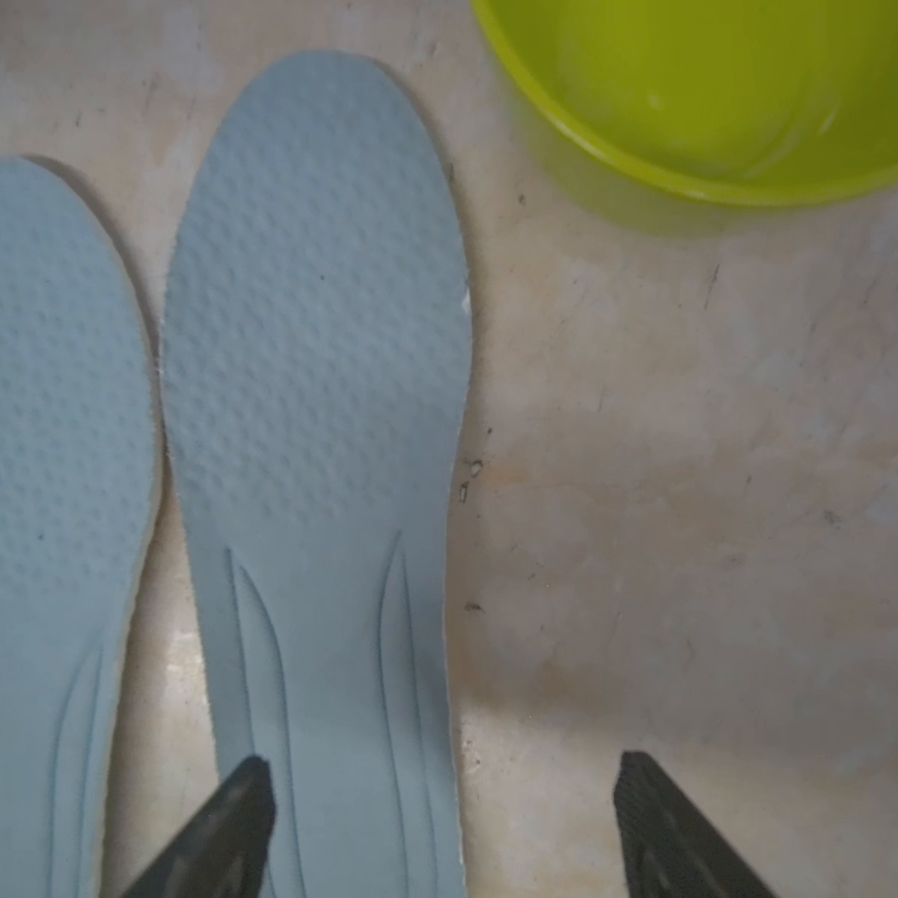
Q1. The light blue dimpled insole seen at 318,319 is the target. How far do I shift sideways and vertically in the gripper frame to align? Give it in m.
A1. The sideways and vertical offset from the gripper's axis to the light blue dimpled insole seen at 318,319 is 0.036 m left and 0.062 m up.

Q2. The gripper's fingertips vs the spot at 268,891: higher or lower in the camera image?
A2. The gripper's fingertips are higher in the camera image.

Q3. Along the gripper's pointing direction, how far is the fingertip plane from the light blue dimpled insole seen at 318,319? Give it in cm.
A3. The forward distance from the fingertips along the gripper's axis to the light blue dimpled insole seen at 318,319 is 7.4 cm.

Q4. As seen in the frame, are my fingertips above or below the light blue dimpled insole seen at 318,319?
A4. In the frame, the fingertips are below the light blue dimpled insole seen at 318,319.

